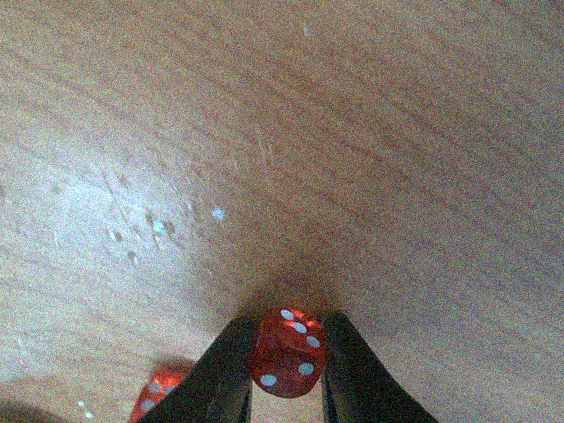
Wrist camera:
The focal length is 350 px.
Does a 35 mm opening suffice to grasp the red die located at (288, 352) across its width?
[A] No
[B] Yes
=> [B]
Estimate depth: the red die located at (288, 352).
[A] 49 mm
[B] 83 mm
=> [B]
